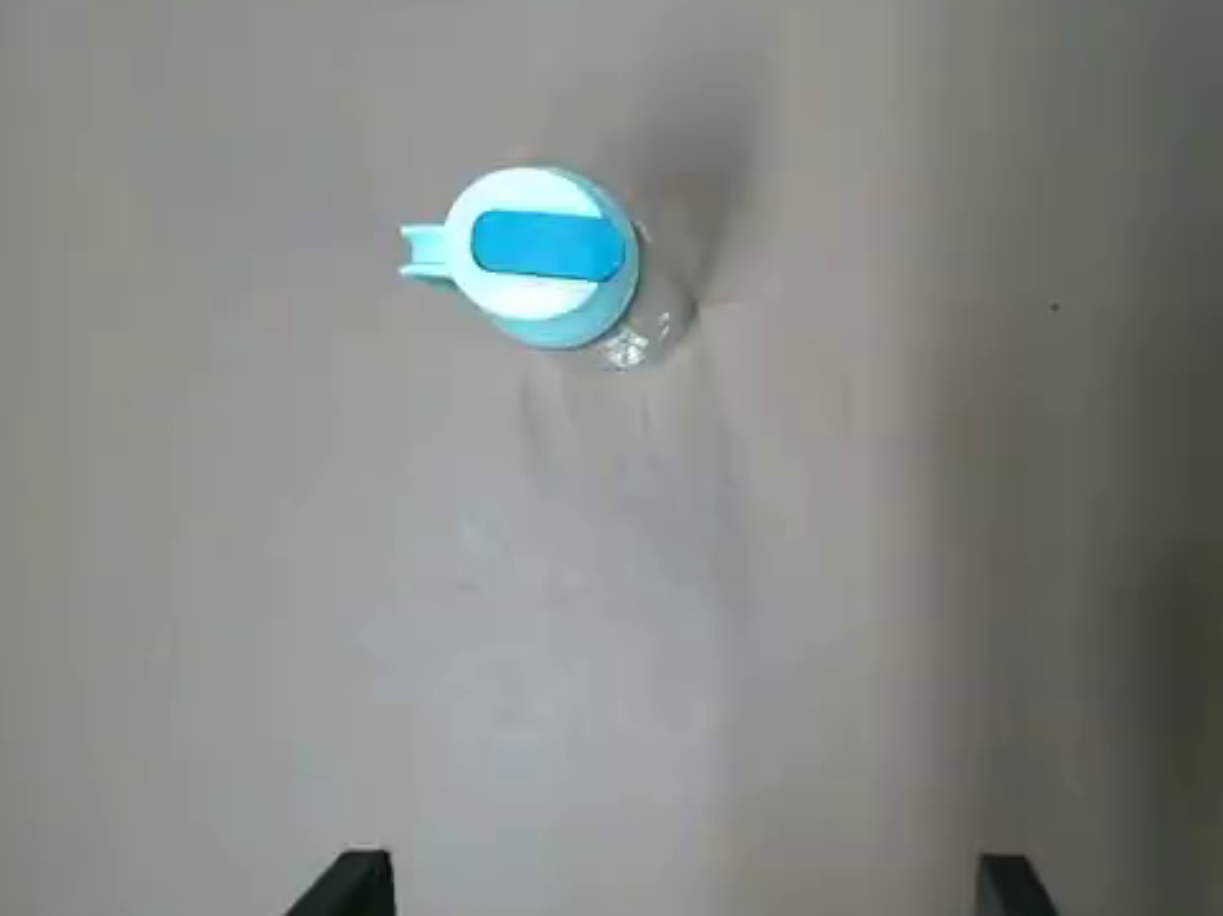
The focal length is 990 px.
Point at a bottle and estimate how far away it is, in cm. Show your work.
Position in the image: (540, 245)
Opposite edges: (511, 337), (596, 186)
Apparent span = sqrt((596 - 511)^2 + (337 - 186)^2) = 173 px
Actual span ≈ 6.4 cm
Depth = focal length * actual span / apparent span = 990 * 6.4 / 173 = 36.6 cm
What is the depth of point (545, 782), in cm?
58.5
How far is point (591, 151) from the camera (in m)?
0.531
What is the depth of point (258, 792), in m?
0.590
